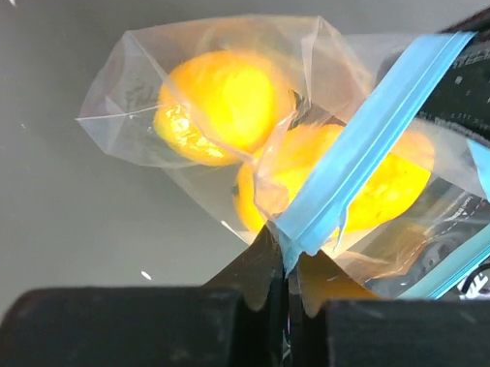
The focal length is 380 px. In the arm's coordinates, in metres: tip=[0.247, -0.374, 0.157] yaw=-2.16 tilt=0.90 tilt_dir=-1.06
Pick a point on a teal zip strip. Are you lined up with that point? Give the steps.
Teal zip strip: pixel (316, 212)
Spot straight below the gripper: (192, 184)
Gap right in the picture ≈ -0.017 m, ignoring height (the point only appears right of the landing spot because of the viewpoint)
Gap up in the picture ≈ 0.013 m, ignoring height (the point only appears below the landing spot because of the viewpoint)
Picture right, in the arm's axes = (cos(yaw), sin(yaw)) = (cos(-2.16), sin(-2.16)) = (-0.556, -0.831)
Picture up, in the arm's axes = (-sin(yaw), cos(yaw)) = (0.831, -0.556)
Move = gap right * picture right + gap up * picture up = -0.017 * (-0.556, -0.831) + 0.013 * (0.831, -0.556) = (0.020, 0.007) m
New position = tip + move = (0.247, -0.374) + (0.020, 0.007) = (0.267, -0.367) m
Length of the move = sqrt(0.020^2 + 0.007^2) = 0.021 m
Lined up (within 0.02 m)? 0.021 >= 0.02, so no
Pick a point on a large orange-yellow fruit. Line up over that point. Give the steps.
Large orange-yellow fruit: pixel (211, 80)
Spot straight below the gripper: (192, 184)
Gap right in the picture ≈ -0.008 m, ignoring height (the point only appears right of the landing spot because of the viewpoint)
Gap up in the picture ≈ 0.062 m
Picture right, in the arm's axes = (cos(yaw), sin(yaw)) = (cos(-2.16), sin(-2.16)) = (-0.556, -0.831)
Picture up, in the arm's axes = (-sin(yaw), cos(yaw)) = (0.831, -0.556)
Move = gap right * picture right + gap up * picture up = -0.008 * (-0.556, -0.831) + 0.062 * (0.831, -0.556) = (0.056, -0.028) m
New position = tip + move = (0.247, -0.374) + (0.056, -0.028) = (0.303, -0.402) m
Length of the move = sqrt(0.056^2 + (-0.028)^2) = 0.063 m
Lined up already (within 0.02 m)? 0.063 >= 0.02, so no
